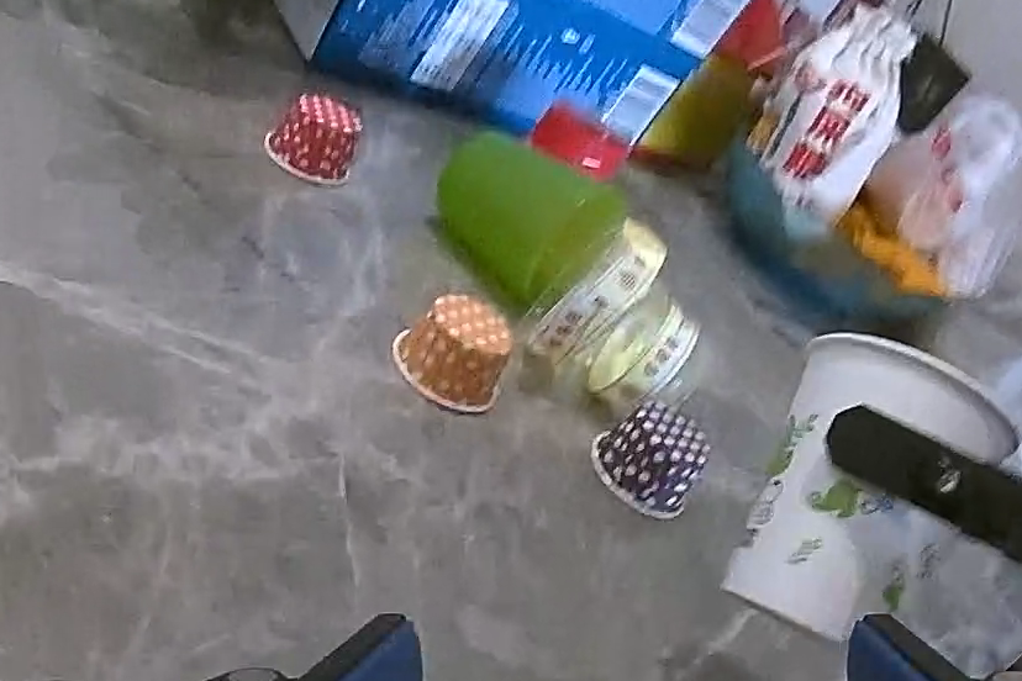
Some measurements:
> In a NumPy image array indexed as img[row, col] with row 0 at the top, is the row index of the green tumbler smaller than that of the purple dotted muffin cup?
yes
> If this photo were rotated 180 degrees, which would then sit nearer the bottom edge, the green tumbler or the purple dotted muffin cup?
the green tumbler
